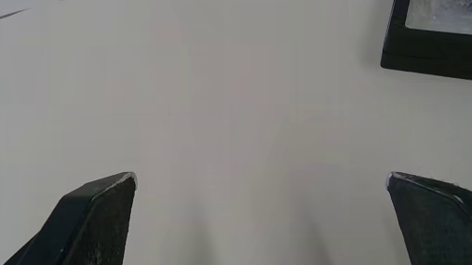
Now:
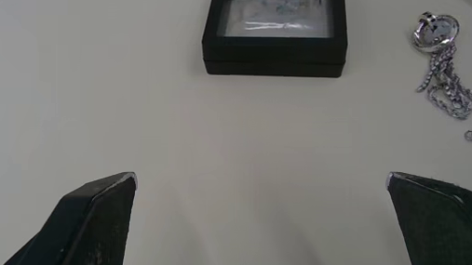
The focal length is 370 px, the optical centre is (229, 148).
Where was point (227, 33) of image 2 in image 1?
[411, 25]
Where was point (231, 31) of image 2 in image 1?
[415, 23]
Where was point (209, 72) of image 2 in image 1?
[383, 66]
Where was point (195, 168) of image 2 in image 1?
[368, 161]
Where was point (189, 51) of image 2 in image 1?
[362, 41]
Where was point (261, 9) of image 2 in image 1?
[450, 4]
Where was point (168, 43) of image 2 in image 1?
[339, 30]
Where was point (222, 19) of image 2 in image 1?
[408, 11]
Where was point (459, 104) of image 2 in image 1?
out of view
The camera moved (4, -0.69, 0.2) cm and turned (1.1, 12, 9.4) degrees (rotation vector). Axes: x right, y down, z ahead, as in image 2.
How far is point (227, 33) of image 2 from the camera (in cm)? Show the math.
Same point in image 1: (411, 25)
Lens distortion: small
With the camera's turn undone = (411, 25) rotated by (-1.1, -12, -9.4) degrees = (302, 21)
Shift in x = 302 - 227 = 75 px
Pixels from centre = 302 - 229 = 73 px
Depth = (focal length * move right - pixels from centre * move ahead) / shift = (370 * 4 - 73 * 0.2) / 75 = (1480 - 14.6) / 75 = 1465.4 / 75 = 19.5 cm
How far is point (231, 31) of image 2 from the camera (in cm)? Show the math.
Same point in image 1: (415, 23)
Lens distortion: small
With the camera's turn undone = (415, 23) rotated by (-1.1, -12, -9.4) degrees = (306, 19)
Shift in x = 306 - 231 = 75 px
Pixels from centre = 306 - 229 = 77 px
Depth = (focal length * move right - pixels from centre * move ahead) / shift = (370 * 4 - 77 * 0.2) / 75 = (1480 - 15.4) / 75 = 1464.6 / 75 = 19.5 cm
